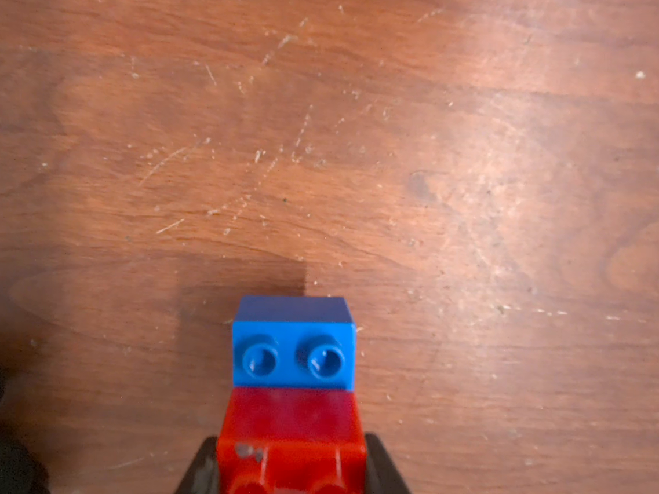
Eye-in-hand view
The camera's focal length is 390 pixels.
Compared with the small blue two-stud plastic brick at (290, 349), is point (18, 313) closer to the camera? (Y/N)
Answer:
N.
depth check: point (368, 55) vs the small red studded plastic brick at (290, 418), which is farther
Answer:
point (368, 55)
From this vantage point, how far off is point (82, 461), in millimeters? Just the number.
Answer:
148
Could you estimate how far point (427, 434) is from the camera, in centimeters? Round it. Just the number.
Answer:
16
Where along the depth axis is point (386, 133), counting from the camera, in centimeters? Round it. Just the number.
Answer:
13
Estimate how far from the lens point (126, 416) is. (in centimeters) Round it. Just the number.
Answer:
15
